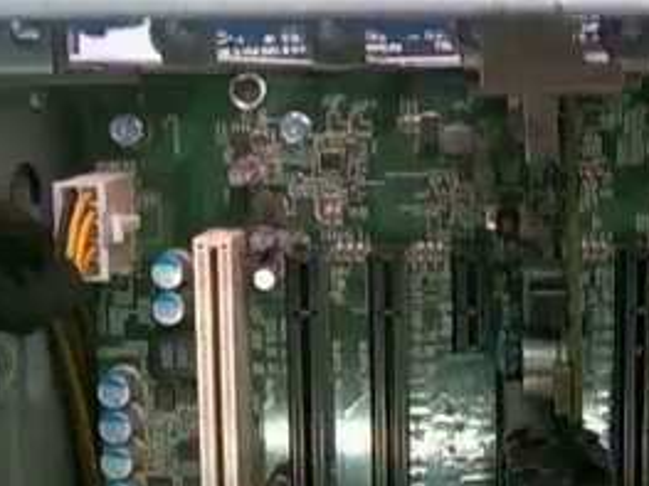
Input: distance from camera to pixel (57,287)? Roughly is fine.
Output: 21 cm
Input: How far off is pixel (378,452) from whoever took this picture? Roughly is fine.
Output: 25 cm
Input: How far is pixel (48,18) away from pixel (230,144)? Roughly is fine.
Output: 15 cm
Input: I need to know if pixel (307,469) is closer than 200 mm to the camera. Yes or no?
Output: No
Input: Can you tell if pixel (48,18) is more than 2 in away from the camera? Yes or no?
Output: Yes
